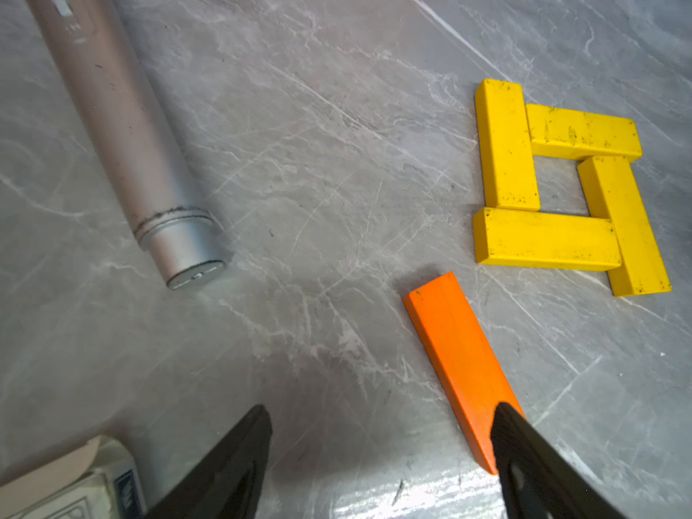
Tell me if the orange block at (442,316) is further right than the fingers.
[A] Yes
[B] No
A
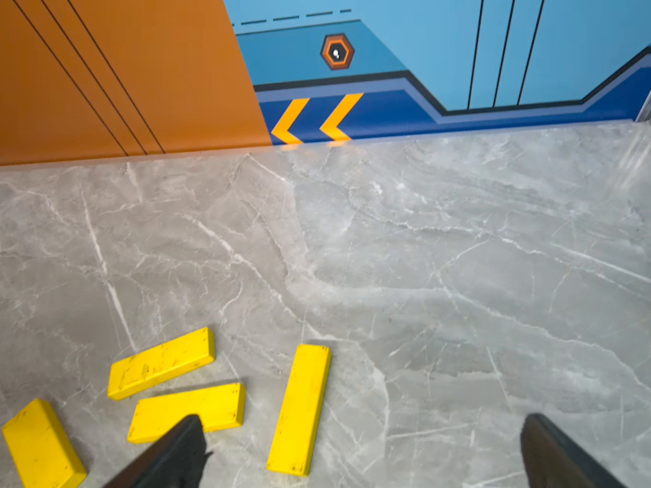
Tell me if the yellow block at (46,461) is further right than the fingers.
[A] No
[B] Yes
A
